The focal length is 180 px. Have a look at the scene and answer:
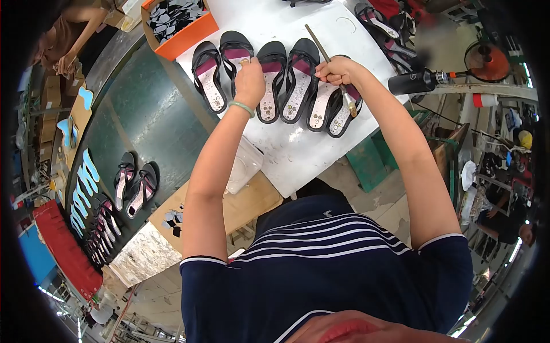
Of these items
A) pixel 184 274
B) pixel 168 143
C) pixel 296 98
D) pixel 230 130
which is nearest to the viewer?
pixel 184 274

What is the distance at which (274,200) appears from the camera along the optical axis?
1.851 ft

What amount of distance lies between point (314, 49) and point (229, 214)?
584 mm

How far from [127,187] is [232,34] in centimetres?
68.3

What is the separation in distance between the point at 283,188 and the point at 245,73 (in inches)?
13.92

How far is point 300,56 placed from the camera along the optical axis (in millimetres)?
406

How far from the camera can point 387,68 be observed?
473 mm

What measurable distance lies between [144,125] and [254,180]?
472 millimetres

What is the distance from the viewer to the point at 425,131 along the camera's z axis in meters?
0.781

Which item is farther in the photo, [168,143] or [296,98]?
[168,143]

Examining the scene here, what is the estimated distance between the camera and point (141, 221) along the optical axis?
0.569 m

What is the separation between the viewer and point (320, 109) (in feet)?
1.477

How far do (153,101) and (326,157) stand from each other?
0.641 m

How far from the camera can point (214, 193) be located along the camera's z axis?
299mm

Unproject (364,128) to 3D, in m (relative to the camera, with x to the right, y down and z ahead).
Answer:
(0.282, -0.110, 0.516)

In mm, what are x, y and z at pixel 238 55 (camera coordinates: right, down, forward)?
(-117, -316, 438)

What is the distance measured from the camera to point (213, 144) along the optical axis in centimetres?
29.8

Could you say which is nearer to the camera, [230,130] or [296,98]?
[230,130]

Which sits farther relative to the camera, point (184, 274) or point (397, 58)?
point (397, 58)

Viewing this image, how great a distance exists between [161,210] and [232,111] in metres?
0.506

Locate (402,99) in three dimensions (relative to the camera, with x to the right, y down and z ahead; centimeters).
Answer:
(47.8, -24.1, 52.0)

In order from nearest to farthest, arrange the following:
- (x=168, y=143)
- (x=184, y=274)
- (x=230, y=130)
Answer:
(x=184, y=274) → (x=230, y=130) → (x=168, y=143)

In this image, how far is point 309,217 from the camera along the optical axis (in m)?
0.400
